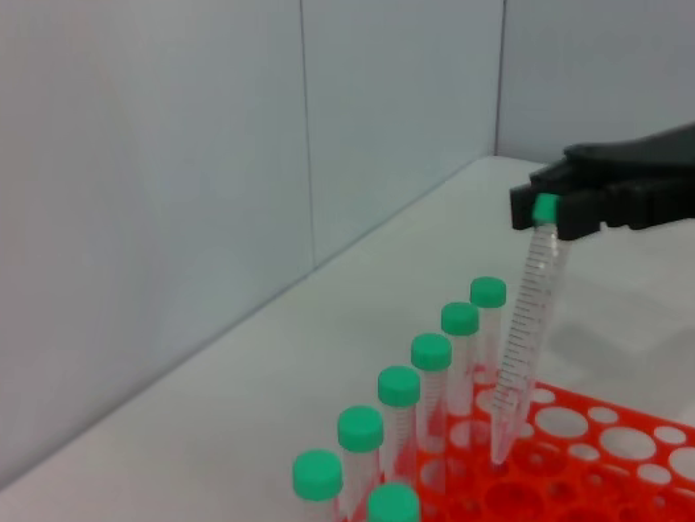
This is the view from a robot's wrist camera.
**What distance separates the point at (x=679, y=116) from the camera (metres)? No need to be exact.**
0.86 m

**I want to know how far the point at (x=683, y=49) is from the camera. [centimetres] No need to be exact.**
83 cm

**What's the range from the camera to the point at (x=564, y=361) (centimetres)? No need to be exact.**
60 cm

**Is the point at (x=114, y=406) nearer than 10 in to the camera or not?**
no

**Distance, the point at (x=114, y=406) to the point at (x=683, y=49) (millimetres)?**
655 mm

